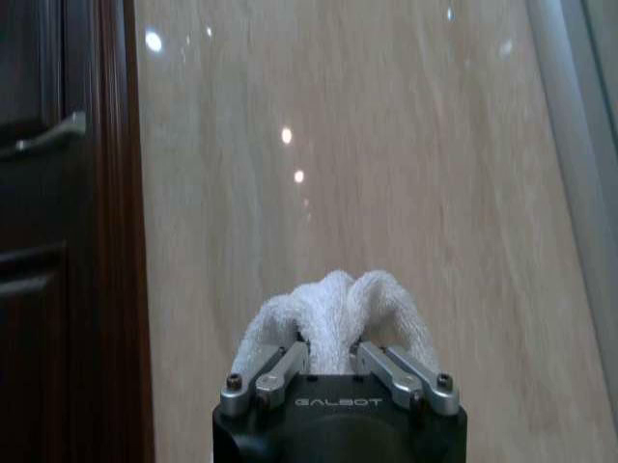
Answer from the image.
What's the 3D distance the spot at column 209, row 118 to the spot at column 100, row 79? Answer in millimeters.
Roughly 123 millimeters
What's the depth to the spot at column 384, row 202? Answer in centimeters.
Roughly 34.0 centimeters
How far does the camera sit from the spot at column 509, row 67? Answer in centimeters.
Roughly 34.7 centimeters
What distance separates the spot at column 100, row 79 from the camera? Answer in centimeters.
Roughly 35.3 centimeters
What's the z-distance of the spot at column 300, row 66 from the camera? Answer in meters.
Roughly 0.367 meters
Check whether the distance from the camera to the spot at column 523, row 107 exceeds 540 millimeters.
Nope
